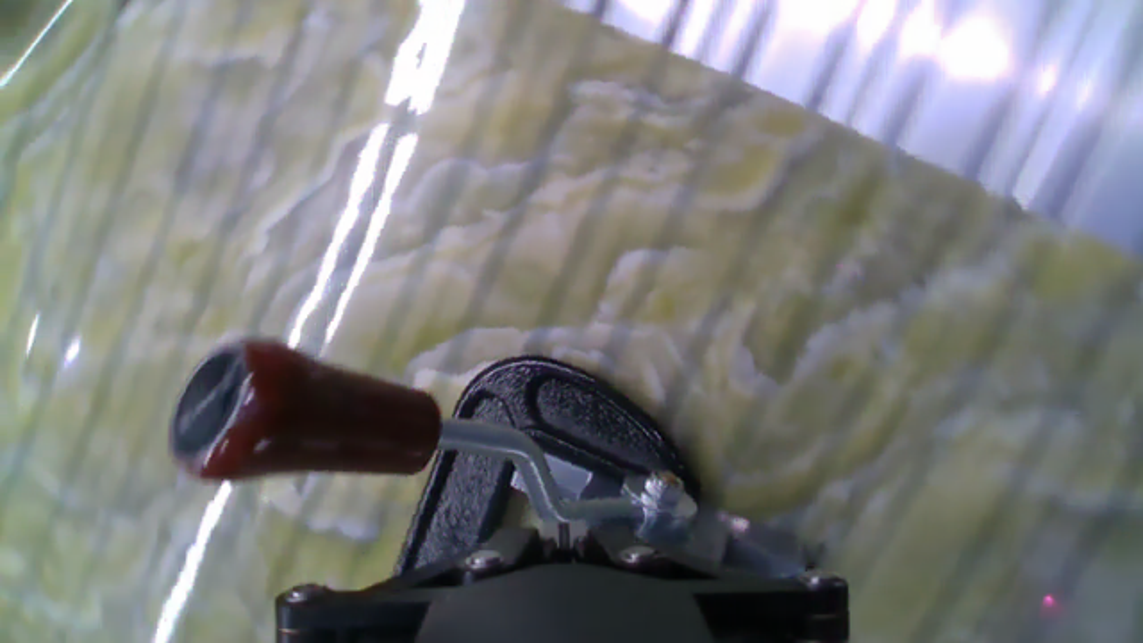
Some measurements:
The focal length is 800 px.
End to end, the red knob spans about eight centimetres.
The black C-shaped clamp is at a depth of forty-three centimetres.
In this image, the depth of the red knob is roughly twenty-three centimetres.
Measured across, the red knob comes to three centimetres.
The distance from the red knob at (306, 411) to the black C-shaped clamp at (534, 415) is twenty-one centimetres.
